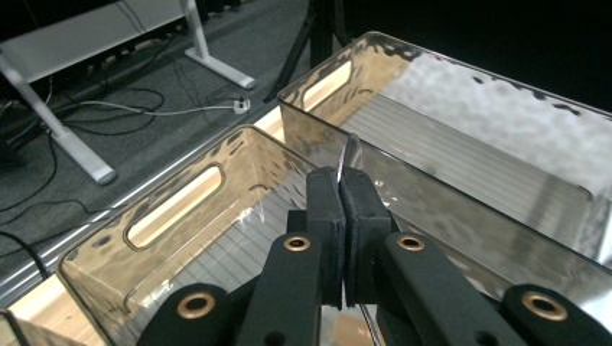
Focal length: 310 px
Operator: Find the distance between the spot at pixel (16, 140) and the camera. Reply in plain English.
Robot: Along the camera's viewing axis, the spot at pixel (16, 140) is 1.312 meters out.
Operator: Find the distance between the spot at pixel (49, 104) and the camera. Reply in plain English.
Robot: Along the camera's viewing axis, the spot at pixel (49, 104) is 1.440 meters out.
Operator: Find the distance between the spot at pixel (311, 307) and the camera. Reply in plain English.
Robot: Along the camera's viewing axis, the spot at pixel (311, 307) is 0.053 meters out.
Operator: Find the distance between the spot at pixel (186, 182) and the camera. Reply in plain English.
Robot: Along the camera's viewing axis, the spot at pixel (186, 182) is 0.231 meters out.
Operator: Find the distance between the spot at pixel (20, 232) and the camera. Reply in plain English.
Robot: Along the camera's viewing axis, the spot at pixel (20, 232) is 1.042 meters out.
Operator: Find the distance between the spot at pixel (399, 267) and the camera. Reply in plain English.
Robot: Along the camera's viewing axis, the spot at pixel (399, 267) is 0.063 meters out.
